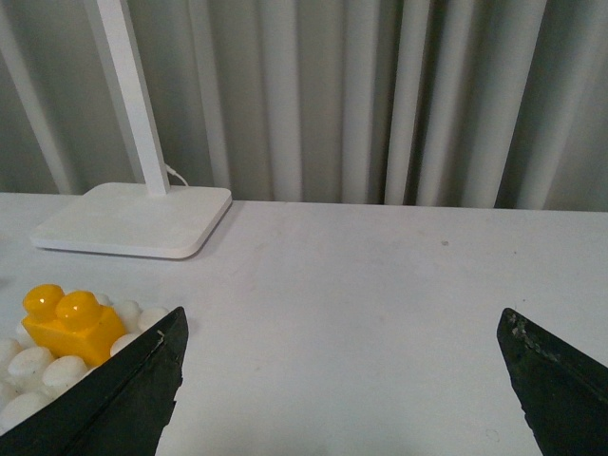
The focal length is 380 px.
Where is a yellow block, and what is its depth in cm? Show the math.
Position in the image: (70, 323)
Edges: (28, 294), (109, 348)
Size in pixels = sqrt((109 - 28)**2 + (348 - 294)**2) = 97 px
Physical size ~ 6.7 cm
Depth = focal length * physical size / size in pixels = 380 * 6.7 / 97 = 26.2 cm
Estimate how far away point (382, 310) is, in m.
0.347
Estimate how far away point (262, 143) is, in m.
0.559
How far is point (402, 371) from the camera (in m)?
0.288
